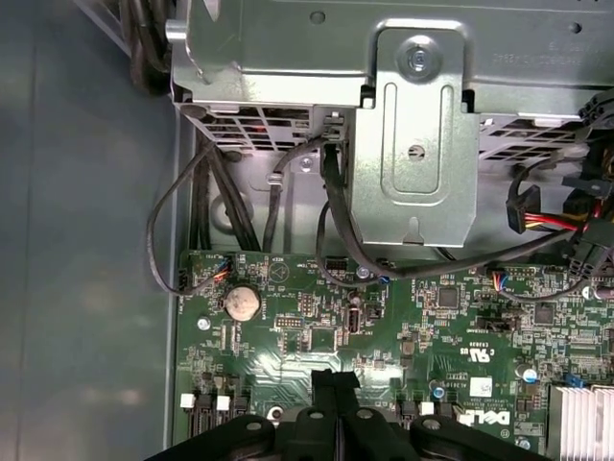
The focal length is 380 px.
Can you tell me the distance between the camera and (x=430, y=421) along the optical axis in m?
0.105

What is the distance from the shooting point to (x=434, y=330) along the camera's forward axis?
22.7cm

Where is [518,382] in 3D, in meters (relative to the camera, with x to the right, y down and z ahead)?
(0.127, 0.089, 0.226)

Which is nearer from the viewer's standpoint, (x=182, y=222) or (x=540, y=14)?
(x=540, y=14)

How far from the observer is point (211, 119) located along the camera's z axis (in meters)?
0.175

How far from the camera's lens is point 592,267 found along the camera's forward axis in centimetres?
13.9

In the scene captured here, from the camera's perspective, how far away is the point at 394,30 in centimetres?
14.4

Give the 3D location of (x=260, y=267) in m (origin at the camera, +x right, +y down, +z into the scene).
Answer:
(-0.028, 0.019, 0.229)

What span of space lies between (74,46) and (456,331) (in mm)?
231

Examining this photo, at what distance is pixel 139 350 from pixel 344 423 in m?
0.123

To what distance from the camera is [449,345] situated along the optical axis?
0.227 metres

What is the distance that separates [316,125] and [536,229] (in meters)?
0.138

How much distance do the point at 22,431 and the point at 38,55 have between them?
0.111 m

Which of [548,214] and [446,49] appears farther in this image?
[548,214]

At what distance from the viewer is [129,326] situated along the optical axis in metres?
0.175

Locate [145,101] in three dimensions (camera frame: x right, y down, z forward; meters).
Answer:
(-0.078, -0.064, 0.182)

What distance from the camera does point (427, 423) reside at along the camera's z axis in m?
0.104

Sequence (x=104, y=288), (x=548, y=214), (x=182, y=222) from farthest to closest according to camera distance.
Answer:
(x=182, y=222) > (x=548, y=214) > (x=104, y=288)

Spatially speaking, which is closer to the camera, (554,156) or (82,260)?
(82,260)

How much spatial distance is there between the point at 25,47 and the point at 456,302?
0.746 ft

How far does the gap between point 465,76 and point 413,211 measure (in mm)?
57

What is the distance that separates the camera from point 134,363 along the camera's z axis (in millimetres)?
182

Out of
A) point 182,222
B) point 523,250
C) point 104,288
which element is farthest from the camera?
point 182,222
